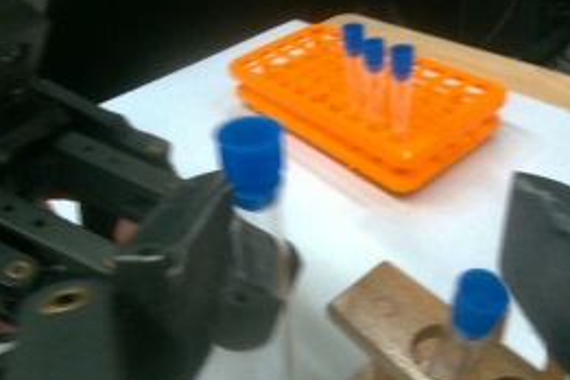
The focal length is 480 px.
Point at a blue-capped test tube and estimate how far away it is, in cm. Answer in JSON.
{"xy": [402, 51], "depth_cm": 29.9}
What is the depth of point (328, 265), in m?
0.320
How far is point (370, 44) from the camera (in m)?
0.313
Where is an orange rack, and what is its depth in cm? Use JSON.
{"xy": [291, 75], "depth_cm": 44.2}
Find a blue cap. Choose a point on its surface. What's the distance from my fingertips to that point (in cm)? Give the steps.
Where the fingertips would meet: at (357, 208), depth: about 11.2 cm
Blue cap: at (252, 132), depth: about 11.2 cm
Forward = object depth - fingertip depth = 11.2 - 11.2 = 0.0 cm
Right of the fingertips: about -2.5 cm
Down from the fingertips: about -1.8 cm
Straight-line distance = sqrt(forward^2 + right^2 + down^2) = sqrt(0.0^2 + (-2.5)^2 + (-1.8)^2) = 3.1 cm
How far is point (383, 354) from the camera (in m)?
0.174
